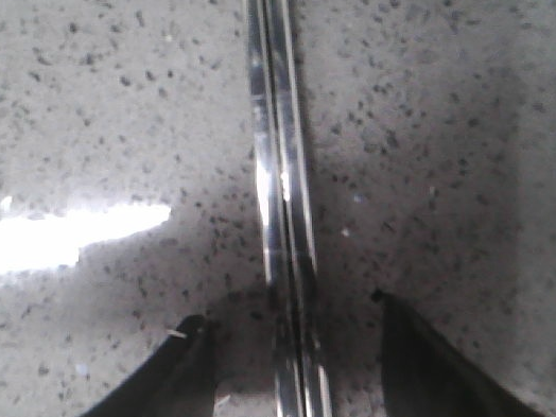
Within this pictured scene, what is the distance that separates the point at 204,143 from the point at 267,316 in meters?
0.044

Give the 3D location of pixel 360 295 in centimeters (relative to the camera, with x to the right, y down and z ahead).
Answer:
(2.0, 2.1, 12.5)

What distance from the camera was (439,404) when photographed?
0.255 feet

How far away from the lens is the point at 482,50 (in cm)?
11.3

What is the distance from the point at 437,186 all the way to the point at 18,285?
9.9cm

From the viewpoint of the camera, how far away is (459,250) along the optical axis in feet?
0.402

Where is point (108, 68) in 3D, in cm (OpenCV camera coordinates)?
(-3.6, -3.0, 11.3)

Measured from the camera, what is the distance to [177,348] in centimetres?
9.6

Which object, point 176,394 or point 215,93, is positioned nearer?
point 176,394

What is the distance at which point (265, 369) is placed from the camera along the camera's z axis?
0.129 meters

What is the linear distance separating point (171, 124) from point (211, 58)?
0.055ft

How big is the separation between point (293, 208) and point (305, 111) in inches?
0.86

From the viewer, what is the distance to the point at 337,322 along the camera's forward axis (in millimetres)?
126

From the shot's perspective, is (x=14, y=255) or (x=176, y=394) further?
(x=14, y=255)

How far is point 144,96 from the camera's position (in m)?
0.114

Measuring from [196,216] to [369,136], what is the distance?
0.043m

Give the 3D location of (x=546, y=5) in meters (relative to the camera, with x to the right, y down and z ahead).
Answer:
(0.057, -0.043, 0.111)

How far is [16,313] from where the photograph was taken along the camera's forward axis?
125mm

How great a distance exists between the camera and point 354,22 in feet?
0.365

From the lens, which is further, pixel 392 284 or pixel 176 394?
pixel 392 284
